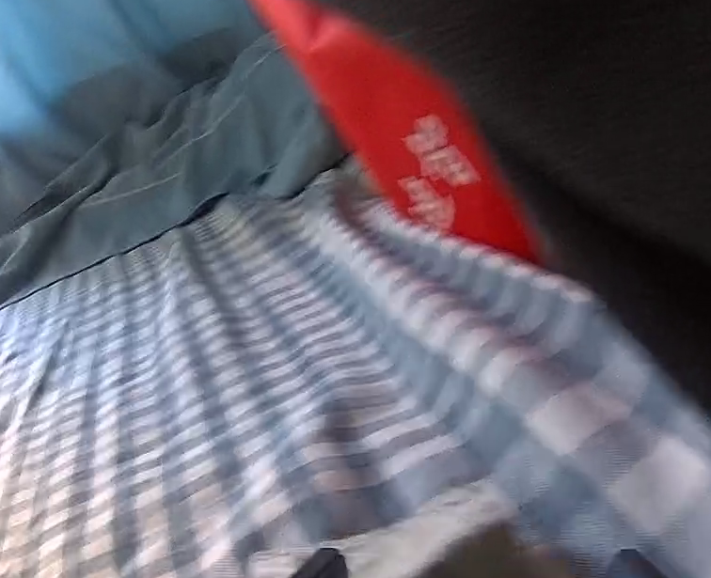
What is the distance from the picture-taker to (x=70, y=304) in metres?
0.793

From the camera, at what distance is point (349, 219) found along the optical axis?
0.543 meters

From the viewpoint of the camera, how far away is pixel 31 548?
32.9cm

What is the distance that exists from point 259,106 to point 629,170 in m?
1.002

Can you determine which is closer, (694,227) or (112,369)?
(694,227)

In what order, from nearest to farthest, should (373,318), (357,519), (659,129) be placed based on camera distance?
(659,129) < (357,519) < (373,318)

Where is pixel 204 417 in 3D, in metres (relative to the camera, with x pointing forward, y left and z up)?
(0.400, 0.089, -0.072)

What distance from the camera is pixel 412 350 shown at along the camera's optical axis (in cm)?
35.8

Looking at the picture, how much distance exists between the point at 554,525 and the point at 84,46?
1.341m

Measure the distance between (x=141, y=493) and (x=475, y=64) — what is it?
0.924 ft

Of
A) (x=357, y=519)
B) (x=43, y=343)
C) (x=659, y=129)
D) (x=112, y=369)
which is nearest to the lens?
(x=659, y=129)

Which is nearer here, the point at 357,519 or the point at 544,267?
the point at 357,519

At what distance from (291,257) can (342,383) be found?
10.68 inches

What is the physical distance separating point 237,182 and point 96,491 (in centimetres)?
72.2

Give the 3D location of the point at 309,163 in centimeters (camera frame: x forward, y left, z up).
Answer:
(85.8, 5.8, 15.5)

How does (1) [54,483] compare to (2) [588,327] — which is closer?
(2) [588,327]

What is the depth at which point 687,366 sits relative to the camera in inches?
6.16

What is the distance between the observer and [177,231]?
907mm

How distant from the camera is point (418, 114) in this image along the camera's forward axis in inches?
14.53

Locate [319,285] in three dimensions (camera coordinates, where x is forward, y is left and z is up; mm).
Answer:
(534, 27, 3)

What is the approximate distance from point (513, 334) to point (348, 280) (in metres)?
0.189

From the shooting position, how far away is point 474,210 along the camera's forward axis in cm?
38.1

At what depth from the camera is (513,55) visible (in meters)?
0.143
